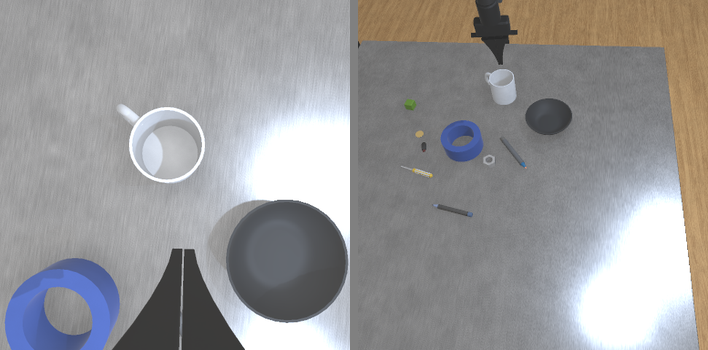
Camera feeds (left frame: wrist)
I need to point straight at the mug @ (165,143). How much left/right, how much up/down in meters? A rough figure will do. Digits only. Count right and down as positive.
(-0.03, -0.05)
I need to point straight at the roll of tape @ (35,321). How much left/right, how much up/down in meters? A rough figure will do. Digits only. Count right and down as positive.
(-0.17, 0.15)
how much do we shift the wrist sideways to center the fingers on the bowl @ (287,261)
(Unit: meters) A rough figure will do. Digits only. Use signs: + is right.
0.13
